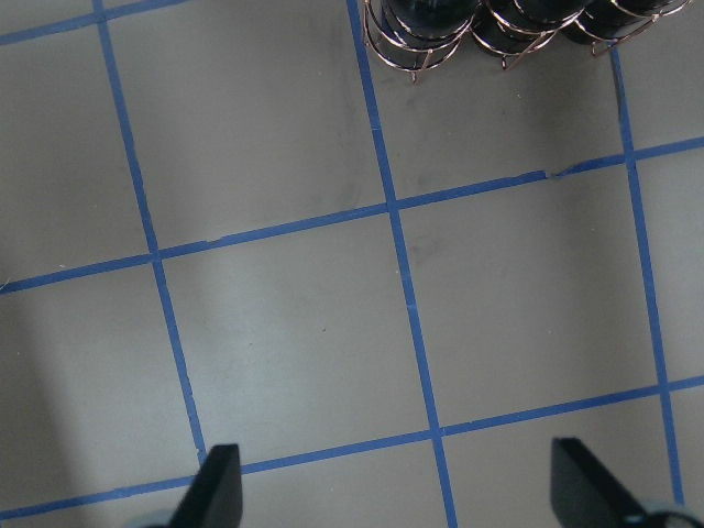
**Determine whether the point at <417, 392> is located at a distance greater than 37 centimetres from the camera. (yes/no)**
Yes

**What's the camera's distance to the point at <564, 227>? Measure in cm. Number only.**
50.7

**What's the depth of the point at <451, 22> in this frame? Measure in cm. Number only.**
34.1

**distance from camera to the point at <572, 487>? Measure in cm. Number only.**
13.1

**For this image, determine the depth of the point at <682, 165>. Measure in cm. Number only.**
49.9

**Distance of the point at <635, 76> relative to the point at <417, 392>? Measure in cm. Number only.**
37.9

